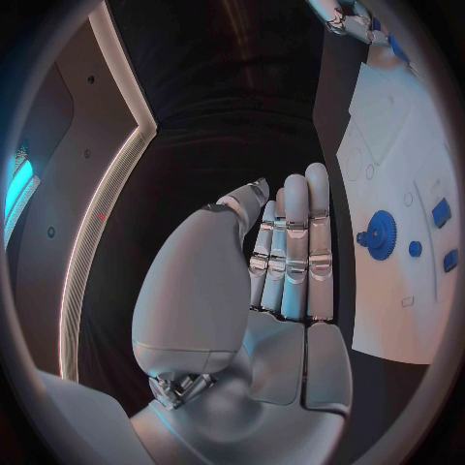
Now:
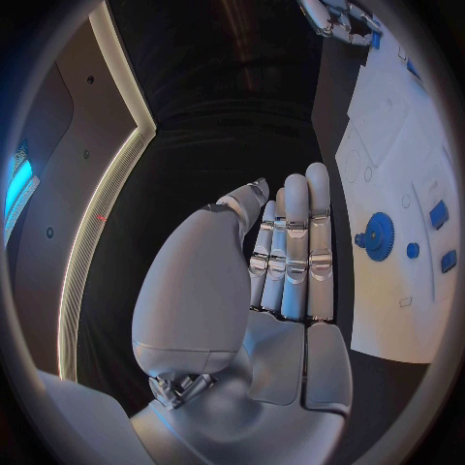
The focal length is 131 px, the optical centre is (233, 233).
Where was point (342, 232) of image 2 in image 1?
[344, 231]
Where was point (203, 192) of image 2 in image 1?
[204, 191]
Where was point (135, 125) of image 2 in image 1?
[135, 124]
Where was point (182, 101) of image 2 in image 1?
[183, 100]
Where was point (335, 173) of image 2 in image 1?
[336, 172]
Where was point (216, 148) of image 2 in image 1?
[217, 147]
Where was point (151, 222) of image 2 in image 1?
[152, 221]
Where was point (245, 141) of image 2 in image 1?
[246, 140]
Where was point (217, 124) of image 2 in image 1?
[218, 123]
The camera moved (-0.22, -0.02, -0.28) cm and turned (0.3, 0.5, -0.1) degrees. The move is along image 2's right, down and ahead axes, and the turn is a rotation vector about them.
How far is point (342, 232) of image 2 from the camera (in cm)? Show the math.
In image 1: (344, 231)
Lens distortion: too large to triangulate
Depth ≈ 25.0 cm
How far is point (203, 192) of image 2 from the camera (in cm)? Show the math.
In image 1: (204, 191)
Lens distortion: too large to triangulate
Depth ≈ 79.3 cm
